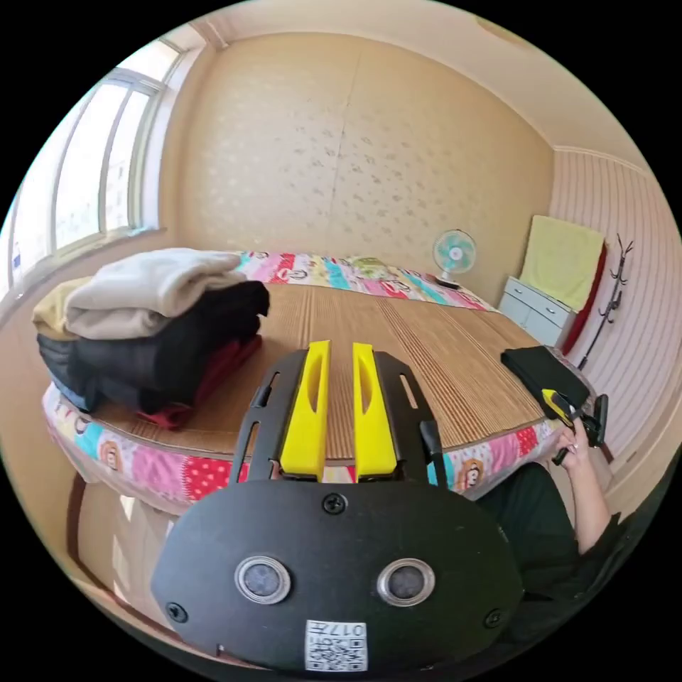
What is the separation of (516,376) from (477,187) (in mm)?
2211

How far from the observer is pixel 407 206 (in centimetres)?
163.9

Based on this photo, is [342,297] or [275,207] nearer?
[342,297]

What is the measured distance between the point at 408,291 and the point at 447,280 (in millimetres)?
761

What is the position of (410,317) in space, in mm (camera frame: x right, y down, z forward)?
(343, -148, 988)

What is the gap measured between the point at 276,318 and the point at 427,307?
891 mm

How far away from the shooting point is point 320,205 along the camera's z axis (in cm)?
157.7

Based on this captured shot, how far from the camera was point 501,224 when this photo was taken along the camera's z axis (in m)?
1.748

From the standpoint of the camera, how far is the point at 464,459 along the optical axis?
14.57 inches

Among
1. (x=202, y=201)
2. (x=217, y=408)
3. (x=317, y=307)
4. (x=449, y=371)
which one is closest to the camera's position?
(x=217, y=408)

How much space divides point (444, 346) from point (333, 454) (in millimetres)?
662

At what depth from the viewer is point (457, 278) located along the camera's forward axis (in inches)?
82.22

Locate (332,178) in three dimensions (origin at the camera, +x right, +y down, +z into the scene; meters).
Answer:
(-0.102, -1.527, 1.441)

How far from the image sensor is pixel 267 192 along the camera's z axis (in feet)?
4.716

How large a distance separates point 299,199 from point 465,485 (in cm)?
215.2

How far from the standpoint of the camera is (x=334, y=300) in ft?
3.313

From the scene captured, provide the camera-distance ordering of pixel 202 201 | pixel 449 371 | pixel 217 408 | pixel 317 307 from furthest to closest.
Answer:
1. pixel 202 201
2. pixel 317 307
3. pixel 449 371
4. pixel 217 408

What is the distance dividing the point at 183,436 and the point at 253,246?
1882 millimetres

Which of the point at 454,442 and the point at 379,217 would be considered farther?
the point at 379,217

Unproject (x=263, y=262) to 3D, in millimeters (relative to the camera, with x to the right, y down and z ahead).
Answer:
(-647, -680, 1463)

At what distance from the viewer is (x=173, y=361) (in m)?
0.310

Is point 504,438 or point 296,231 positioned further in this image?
point 296,231

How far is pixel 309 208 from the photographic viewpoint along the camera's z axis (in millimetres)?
1580
